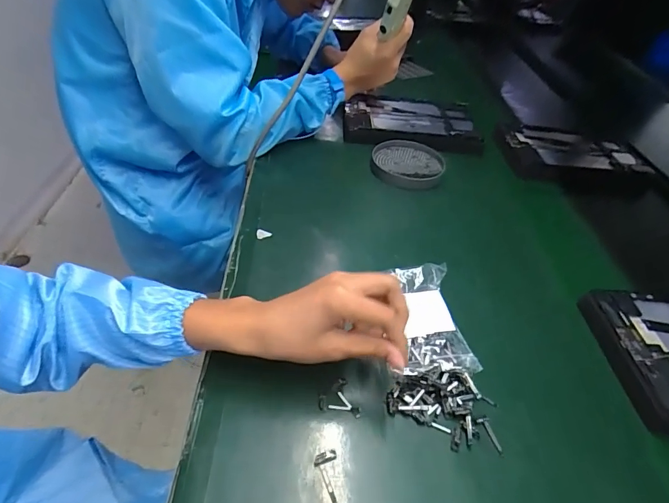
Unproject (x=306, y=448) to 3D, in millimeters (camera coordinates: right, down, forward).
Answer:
(-22, 156, 319)

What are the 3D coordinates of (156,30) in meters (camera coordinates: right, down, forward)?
(-0.240, -0.297, 0.542)

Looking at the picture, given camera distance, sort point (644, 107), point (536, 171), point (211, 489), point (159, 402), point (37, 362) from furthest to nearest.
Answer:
1. point (644, 107)
2. point (159, 402)
3. point (536, 171)
4. point (37, 362)
5. point (211, 489)

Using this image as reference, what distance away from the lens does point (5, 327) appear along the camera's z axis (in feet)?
1.003

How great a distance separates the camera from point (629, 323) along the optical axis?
432 millimetres

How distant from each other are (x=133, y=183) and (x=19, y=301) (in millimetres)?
432

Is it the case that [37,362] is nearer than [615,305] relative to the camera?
Yes

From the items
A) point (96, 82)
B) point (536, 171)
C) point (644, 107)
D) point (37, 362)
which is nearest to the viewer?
point (37, 362)

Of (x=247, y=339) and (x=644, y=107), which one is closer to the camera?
(x=247, y=339)

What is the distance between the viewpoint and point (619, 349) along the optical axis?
0.401 meters

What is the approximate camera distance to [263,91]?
63.1 cm

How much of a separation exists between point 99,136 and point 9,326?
1.456 ft

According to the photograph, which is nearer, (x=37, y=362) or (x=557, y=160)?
(x=37, y=362)

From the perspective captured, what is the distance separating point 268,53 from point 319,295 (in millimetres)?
861

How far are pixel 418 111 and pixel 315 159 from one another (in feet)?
0.848

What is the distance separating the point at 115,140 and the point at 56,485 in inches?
20.08

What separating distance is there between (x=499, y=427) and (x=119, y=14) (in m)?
0.686

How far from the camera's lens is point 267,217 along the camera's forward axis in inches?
24.82

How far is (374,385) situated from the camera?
36.2 cm

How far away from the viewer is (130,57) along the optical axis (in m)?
0.572

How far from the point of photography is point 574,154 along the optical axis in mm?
739

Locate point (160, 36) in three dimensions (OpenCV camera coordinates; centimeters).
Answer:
(-23.6, -29.2, 54.8)

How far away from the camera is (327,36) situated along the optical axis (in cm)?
90.3
